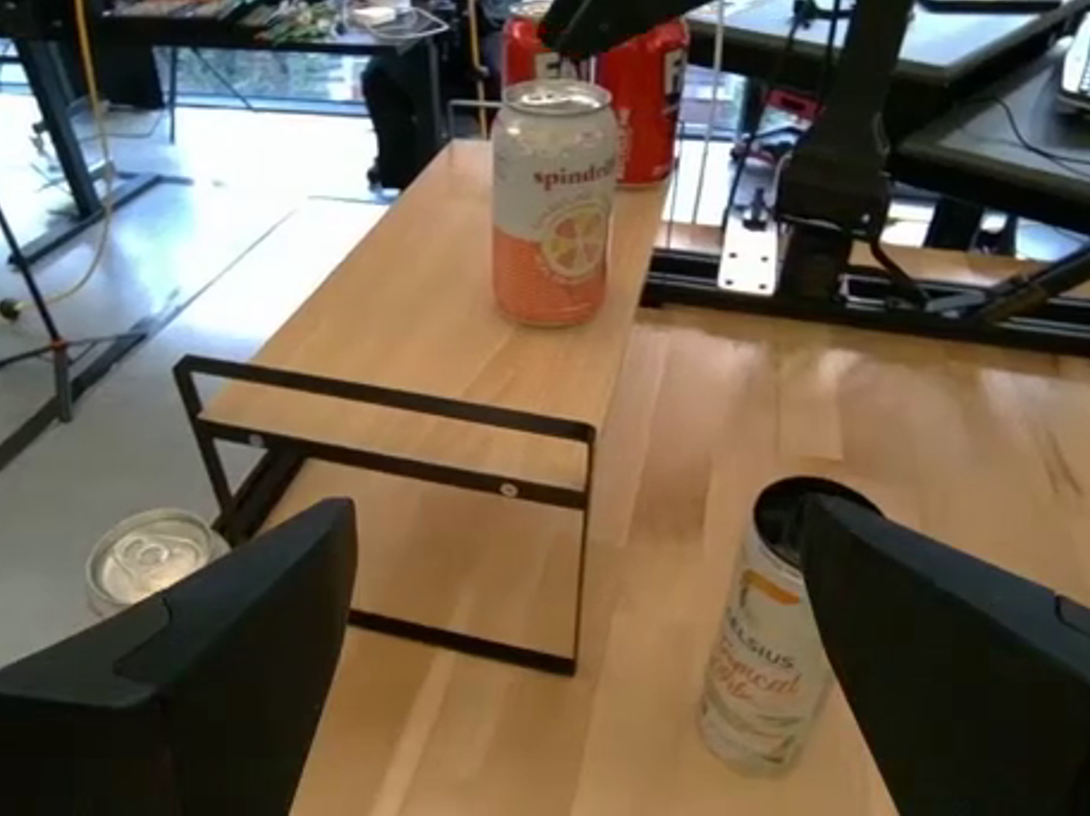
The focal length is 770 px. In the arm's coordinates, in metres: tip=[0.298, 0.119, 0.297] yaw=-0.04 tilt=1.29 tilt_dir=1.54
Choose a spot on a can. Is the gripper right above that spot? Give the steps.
Can: at (554, 125)
Where the gripper would land: below the picture
Offset right in the picture ≈ 0.012 m
Offset up in the picture ≈ 0.283 m
Picture right, in the arm's axes = (cos(yaw), sin(yaw)) = (cos(-0.04), sin(-0.04)) = (0.999, -0.040)
Picture up, in the arm's axes = (-sin(yaw), cos(yaw)) = (0.040, 0.999)
Move = offset right × picture right + offset up × picture up = 0.012 × (0.999, -0.040) + 0.283 × (0.040, 0.999) = (0.023, 0.282) m
Goal = tip + move = (0.298, 0.119) + (0.023, 0.282) = (0.321, 0.401) m
Length of the move = √(0.023² + 0.282²) = 0.283 m
Lined up (within 0.02 m)? 0.283 ≥ 0.02, so no
